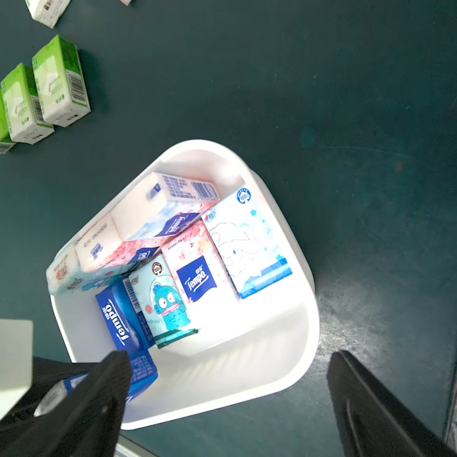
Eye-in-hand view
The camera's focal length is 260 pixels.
If the two vertical halves of the frame changed places, would the light green packet seen at (x=29, y=127) be found to the left of the centre line?
A) yes B) no
B
Within the frame, could more equal-width items be lined up side by side to the left of the light green packet seen at (x=29, y=127) than to its right?
A) yes B) no
B
